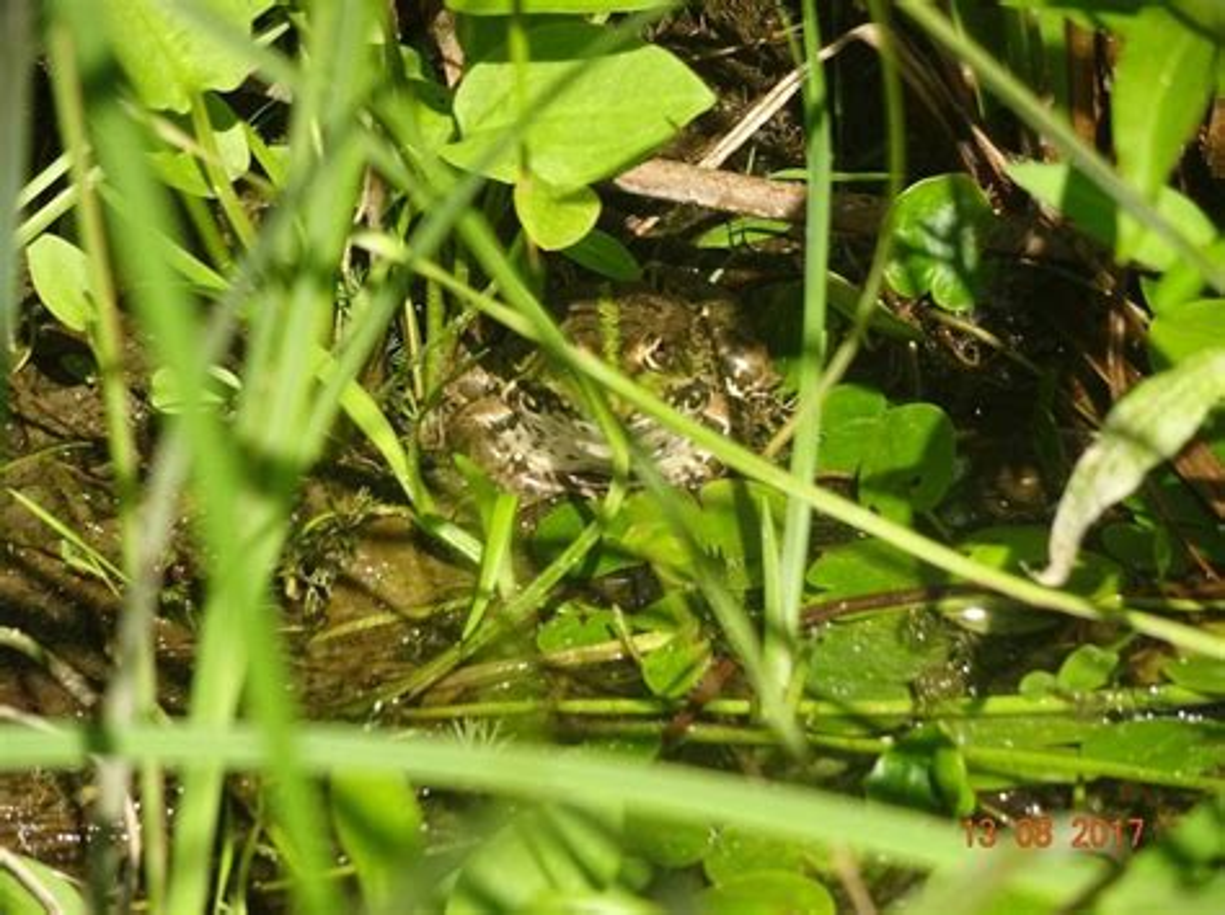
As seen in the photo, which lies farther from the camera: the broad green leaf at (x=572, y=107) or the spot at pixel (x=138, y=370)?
the spot at pixel (x=138, y=370)
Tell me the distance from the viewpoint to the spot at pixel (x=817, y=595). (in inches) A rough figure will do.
23in
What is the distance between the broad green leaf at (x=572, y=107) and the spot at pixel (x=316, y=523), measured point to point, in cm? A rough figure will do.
11cm
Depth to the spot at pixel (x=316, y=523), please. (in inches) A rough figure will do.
25in
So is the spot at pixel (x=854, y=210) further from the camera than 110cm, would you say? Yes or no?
no
